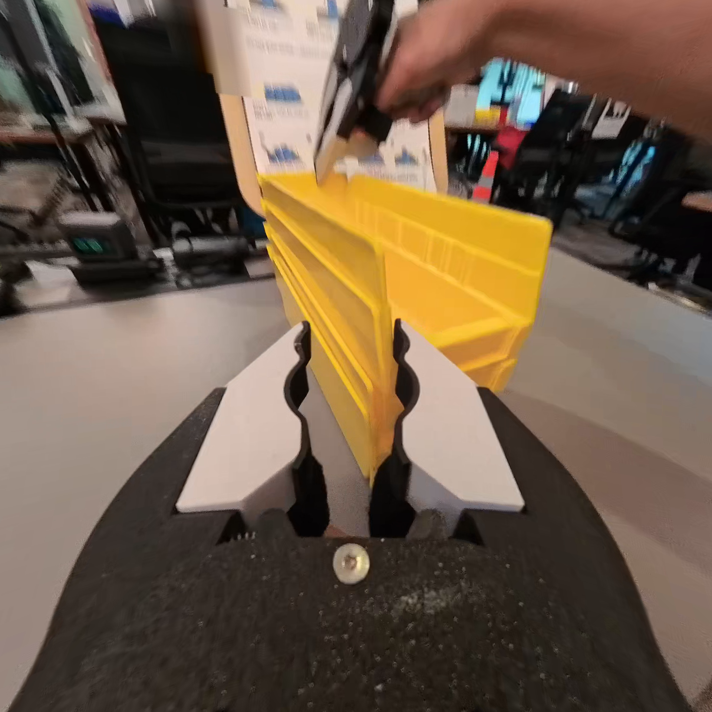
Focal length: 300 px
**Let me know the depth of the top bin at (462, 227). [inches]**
8.5 inches

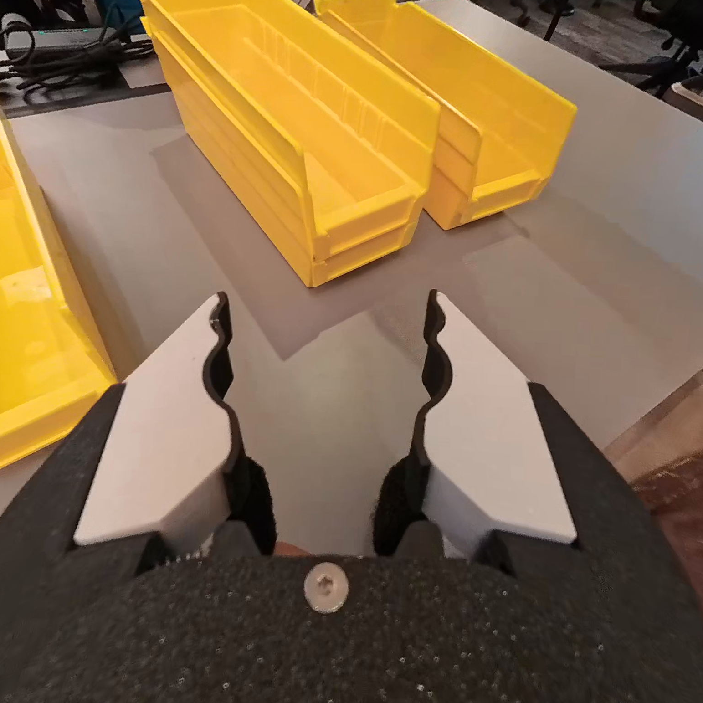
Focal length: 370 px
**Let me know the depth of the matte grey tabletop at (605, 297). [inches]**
13.2 inches

